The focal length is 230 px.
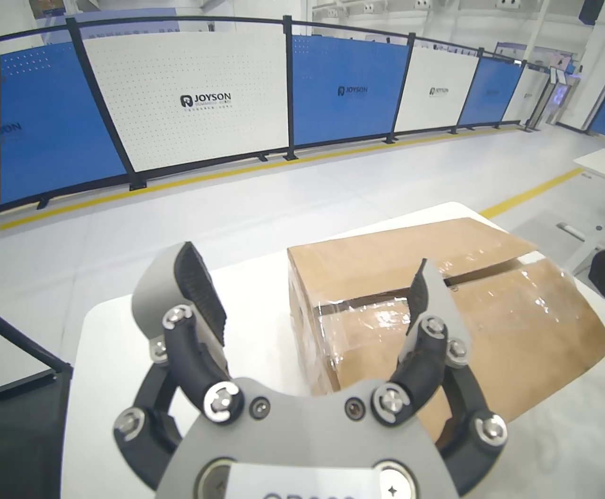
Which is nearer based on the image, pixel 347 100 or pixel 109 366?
pixel 109 366

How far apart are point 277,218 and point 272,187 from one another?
0.462 metres

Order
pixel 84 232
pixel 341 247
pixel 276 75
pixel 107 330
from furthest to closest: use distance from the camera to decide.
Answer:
pixel 276 75, pixel 84 232, pixel 107 330, pixel 341 247

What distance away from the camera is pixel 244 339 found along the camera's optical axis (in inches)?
14.66

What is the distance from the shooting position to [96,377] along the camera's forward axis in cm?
31.4

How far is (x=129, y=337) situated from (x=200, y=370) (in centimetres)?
41.2

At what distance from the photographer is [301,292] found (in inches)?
9.66

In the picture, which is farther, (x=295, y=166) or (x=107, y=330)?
(x=295, y=166)

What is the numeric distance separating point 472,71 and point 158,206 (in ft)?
13.462

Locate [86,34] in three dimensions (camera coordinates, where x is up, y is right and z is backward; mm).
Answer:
(1357, -1399, -1219)

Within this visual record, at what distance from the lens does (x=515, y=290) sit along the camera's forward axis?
0.791 feet

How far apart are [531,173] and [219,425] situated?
3806mm

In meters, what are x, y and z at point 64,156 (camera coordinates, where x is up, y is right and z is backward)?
(0.691, -1.795, -1.527)

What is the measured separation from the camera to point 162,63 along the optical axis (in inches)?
59.73

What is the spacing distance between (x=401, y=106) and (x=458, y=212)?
9.022ft

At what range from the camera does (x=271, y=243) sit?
1.458 meters

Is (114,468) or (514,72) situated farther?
(514,72)

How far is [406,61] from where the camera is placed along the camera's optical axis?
237.6cm

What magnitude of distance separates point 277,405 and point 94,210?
2.288m

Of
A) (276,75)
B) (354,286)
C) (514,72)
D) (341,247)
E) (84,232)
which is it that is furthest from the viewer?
(514,72)

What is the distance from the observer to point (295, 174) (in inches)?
85.68

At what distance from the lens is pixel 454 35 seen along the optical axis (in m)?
3.889

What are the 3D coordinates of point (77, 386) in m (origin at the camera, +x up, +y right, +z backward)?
(-0.200, -0.338, -0.301)
